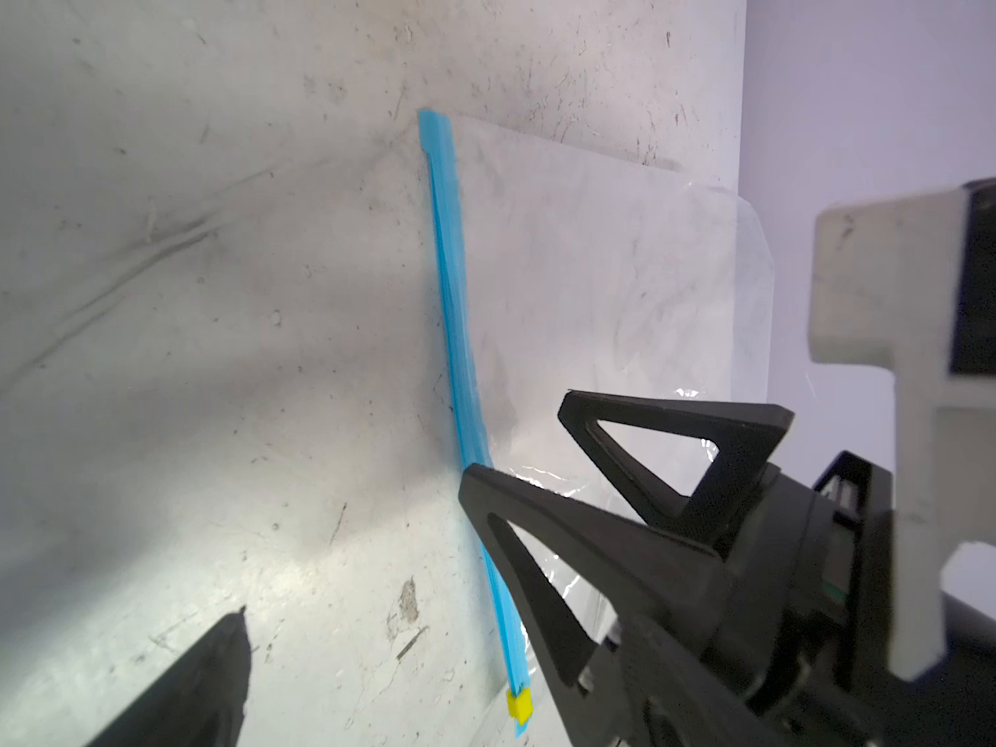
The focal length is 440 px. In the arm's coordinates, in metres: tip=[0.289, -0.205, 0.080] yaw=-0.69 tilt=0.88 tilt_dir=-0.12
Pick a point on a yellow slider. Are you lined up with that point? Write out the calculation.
Yellow slider: at (519, 707)
Spot straight below the gripper: (288, 557)
Gap right in the image ~ 0.130 m
Gap up in the image ~ -0.115 m
Image right, in the arm's axes = (cos(yaw), sin(yaw)) = (cos(-0.69), sin(-0.69)) = (0.771, -0.637)
Image up, in the arm's axes = (-sin(yaw), cos(yaw)) = (0.637, 0.771)
Move = gap right * image right + gap up * image up = 0.130 * (0.771, -0.637) + (-0.115) * (0.637, 0.771) = (0.027, -0.171) m
Goal = tip + move = (0.289, -0.205) + (0.027, -0.171) = (0.316, -0.376) m
Length of the move = sqrt(0.027**2 + (-0.171)**2) = 0.173 m
Lined up (within 0.02 m)? 0.173 >= 0.02, so no
